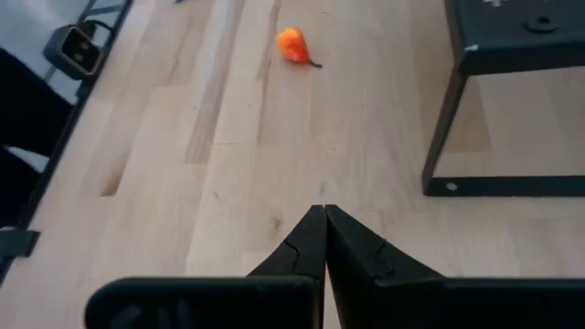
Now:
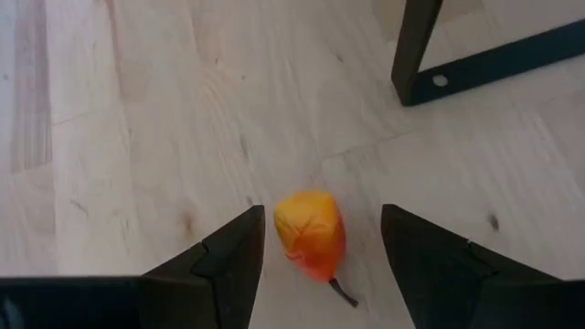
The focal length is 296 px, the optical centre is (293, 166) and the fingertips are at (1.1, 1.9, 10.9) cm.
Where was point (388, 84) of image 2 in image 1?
[419, 180]
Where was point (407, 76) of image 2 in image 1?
[427, 176]
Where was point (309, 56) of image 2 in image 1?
[376, 149]
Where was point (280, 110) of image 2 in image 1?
[349, 175]
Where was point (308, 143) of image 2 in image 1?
[360, 199]
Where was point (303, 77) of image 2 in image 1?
[368, 160]
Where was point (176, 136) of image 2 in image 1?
[283, 172]
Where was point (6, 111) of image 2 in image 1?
[190, 126]
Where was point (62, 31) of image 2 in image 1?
[234, 90]
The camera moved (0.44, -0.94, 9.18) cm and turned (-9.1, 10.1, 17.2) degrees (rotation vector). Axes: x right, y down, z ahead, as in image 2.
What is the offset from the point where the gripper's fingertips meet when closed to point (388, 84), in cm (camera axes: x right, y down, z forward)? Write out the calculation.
Match in image 1: (419, 180)
Lens distortion: small
Without the rotation = (419, 180) rotated by (9.1, -10.1, -17.2) degrees = (355, 105)
Shift in x = 355 − 388 = -33 px
Pixels from centre = 355 − 293 = 62 px
Depth = (focal length × move right − pixels from centre × move ahead) ÷ shift = (296 × 0.44 − 62 × 9.18) ÷ (-33) = (130.24 − 569.16) ÷ (-33) = -438.92 ÷ (-33) = 13.3 cm
Right of the camera = (x − centre x) × depth ÷ focal length = (388 − 293) × 13.3 ÷ 296 = 4.3 cm
Down from the camera = (y − centre y) × depth ÷ focal length = (84 − 166) × 13.3 ÷ 296 = -3.7 cm
Offset = (right, down, depth) − fingertips = (4.3, -3.7, 13.3) − (1.1, 1.9, 10.9) = (3.2, -5.6, 2.4) cm
Is that point where the fingertips would close? no
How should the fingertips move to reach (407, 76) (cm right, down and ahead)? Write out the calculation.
Match in image 1: (427, 176)
Lens distortion: small
Without the rotation = (427, 176) rotated by (9.1, -10.1, -17.2) degrees = (361, 99)
Shift in x = 361 − 407 = -46 px
Pixels from centre = 361 − 293 = 68 px
Depth = (focal length × move right − pixels from centre × move ahead) ÷ shift = (296 × 0.44 − 68 × 9.18) ÷ (-46) = (130.24 − 624.24) ÷ (-46) = -494 ÷ (-46) = 10.7 cm
Right of the camera = (x − centre x) × depth ÷ focal length = (407 − 293) × 10.7 ÷ 296 = 4.1 cm
Down from the camera = (y − centre y) × depth ÷ focal length = (76 − 166) × 10.7 ÷ 296 = -3.3 cm
Offset = (right, down, depth) − fingertips = (4.1, -3.3, 10.7) − (1.1, 1.9, 10.9) = (3.0, -5.2, -0.2) cm
Is that point where the fingertips would close? no
